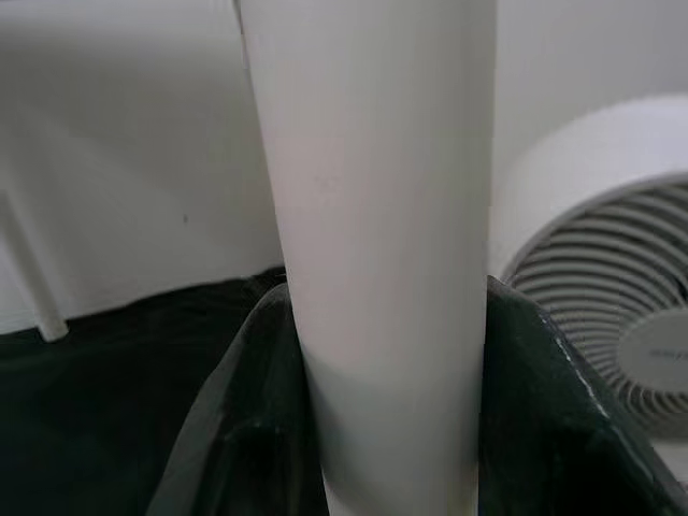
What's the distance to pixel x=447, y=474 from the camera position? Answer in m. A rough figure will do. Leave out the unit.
0.07
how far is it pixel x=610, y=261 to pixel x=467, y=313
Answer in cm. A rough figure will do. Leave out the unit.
32
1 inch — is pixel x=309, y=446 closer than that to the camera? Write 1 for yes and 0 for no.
0
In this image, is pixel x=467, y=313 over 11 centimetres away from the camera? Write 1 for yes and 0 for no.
0
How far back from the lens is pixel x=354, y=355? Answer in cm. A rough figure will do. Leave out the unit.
6
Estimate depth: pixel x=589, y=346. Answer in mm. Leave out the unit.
334
